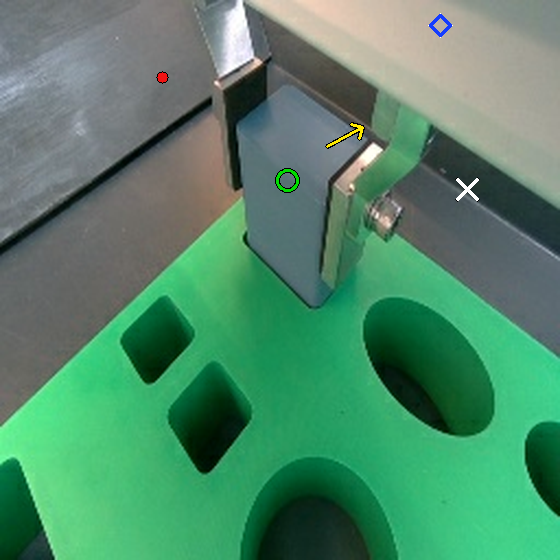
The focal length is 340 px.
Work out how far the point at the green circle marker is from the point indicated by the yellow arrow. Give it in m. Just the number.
0.192
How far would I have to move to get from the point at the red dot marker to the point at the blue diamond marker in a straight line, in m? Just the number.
0.287
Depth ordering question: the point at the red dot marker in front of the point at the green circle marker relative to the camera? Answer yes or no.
no
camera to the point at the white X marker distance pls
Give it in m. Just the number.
0.245
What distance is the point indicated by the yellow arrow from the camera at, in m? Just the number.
0.291
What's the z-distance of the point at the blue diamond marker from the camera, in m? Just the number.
0.064
